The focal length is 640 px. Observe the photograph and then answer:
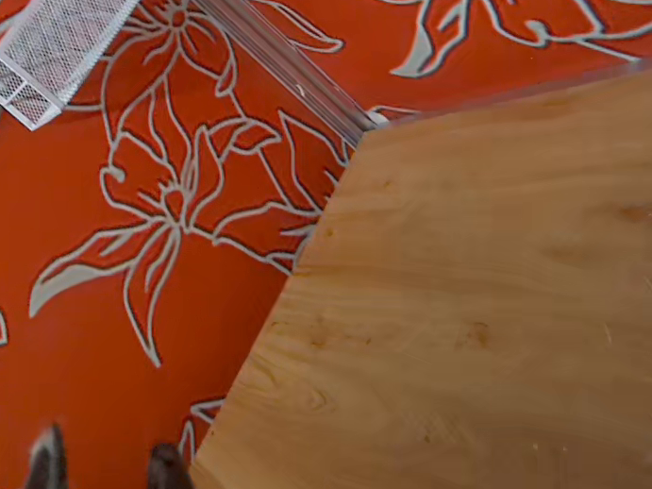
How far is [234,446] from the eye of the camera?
71.7 centimetres

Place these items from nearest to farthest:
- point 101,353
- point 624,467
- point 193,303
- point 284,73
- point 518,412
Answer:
point 624,467 → point 518,412 → point 101,353 → point 193,303 → point 284,73

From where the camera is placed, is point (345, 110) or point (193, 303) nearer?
point (193, 303)

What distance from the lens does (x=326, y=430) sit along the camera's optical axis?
25.06 inches

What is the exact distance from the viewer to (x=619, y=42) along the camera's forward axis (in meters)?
0.657

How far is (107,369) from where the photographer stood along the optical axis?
2.432 feet

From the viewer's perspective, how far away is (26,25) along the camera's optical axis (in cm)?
54.5

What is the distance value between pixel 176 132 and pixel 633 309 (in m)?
0.494

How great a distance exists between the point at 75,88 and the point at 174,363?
0.356 m

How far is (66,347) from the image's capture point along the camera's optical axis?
712 mm

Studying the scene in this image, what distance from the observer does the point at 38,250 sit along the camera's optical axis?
0.689 m

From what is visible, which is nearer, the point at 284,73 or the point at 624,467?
the point at 624,467

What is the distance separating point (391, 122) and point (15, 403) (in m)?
0.577

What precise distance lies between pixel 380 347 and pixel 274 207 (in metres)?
0.286

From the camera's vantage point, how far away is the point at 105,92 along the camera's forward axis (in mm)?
738

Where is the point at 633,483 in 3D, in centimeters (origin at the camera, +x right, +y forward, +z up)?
(15.4, 45.4, -11.6)

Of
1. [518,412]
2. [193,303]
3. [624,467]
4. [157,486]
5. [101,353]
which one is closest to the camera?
[157,486]

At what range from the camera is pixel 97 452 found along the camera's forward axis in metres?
0.735

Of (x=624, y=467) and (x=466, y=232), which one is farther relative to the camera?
(x=466, y=232)

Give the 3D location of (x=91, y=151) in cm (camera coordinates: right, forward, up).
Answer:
(-27.7, 72.9, 9.9)

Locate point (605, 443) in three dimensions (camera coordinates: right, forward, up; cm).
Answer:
(15.0, 47.6, -10.2)

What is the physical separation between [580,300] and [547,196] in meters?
0.106

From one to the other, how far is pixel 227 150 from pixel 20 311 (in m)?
0.329
